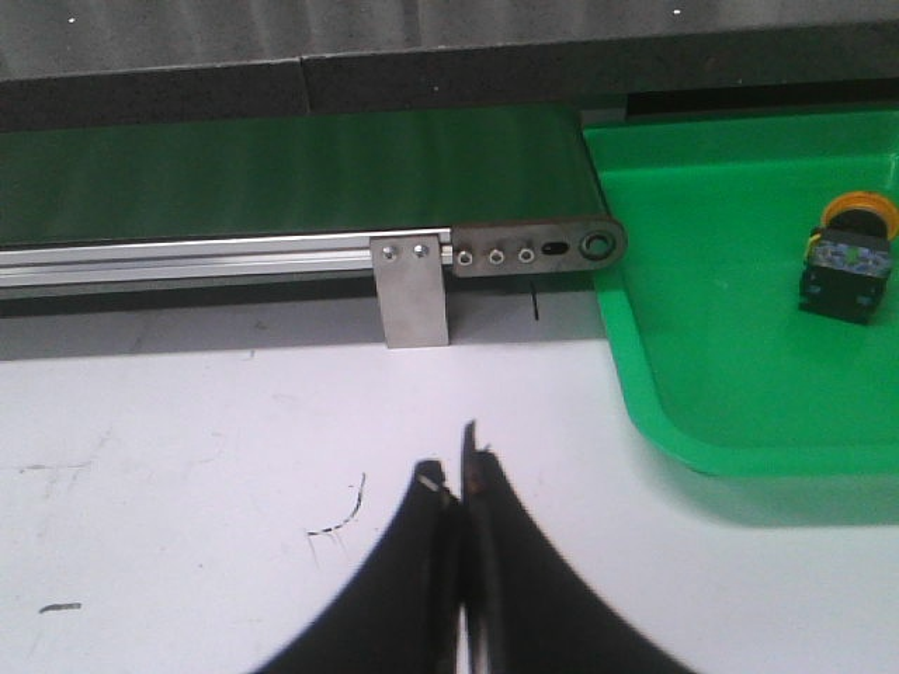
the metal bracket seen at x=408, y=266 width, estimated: 3 cm
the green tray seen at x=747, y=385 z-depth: 33 cm
